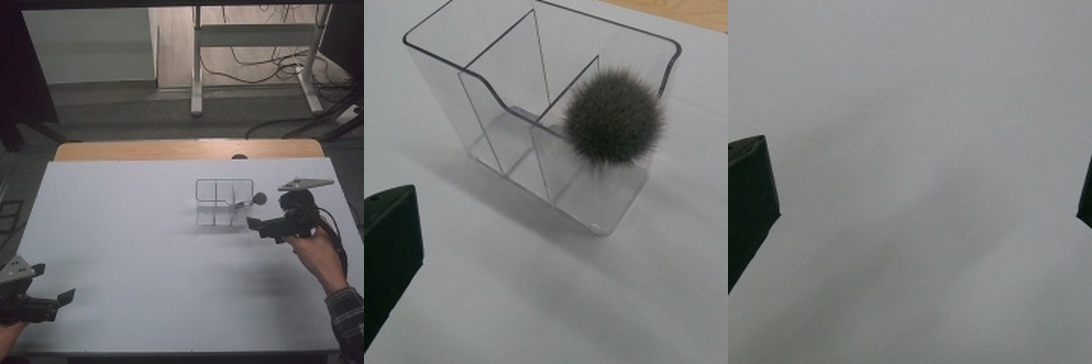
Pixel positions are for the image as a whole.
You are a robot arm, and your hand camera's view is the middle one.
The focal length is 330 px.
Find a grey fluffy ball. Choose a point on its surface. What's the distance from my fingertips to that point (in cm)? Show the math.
Where the fingertips would meet: at (575, 206), depth ≈ 11.2 cm
Grey fluffy ball: at (615, 115), depth ≈ 8.7 cm
Ahead = object depth − fingertip depth = 8.7 − 11.2 = -2.5 cm
Right of the fingertips ≈ 0.8 cm
Down from the fingertips ≈ -2.6 cm
Distance = √(ahead² + right² + down²) = √((-2.5)² + 0.8² + (-2.6)²) = 3.7 cm
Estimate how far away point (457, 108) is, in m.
0.190
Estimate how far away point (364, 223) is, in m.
0.069
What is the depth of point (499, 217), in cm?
22.1
